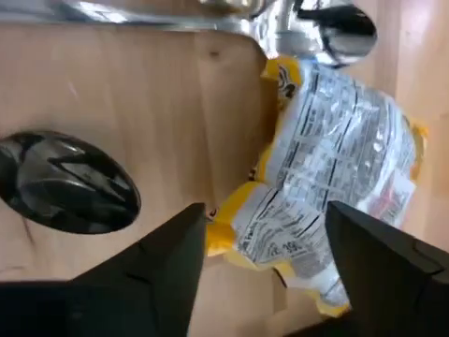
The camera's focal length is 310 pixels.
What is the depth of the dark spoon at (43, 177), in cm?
14.2
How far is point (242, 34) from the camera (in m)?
0.156
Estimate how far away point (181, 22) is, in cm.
14.5
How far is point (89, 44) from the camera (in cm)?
13.5
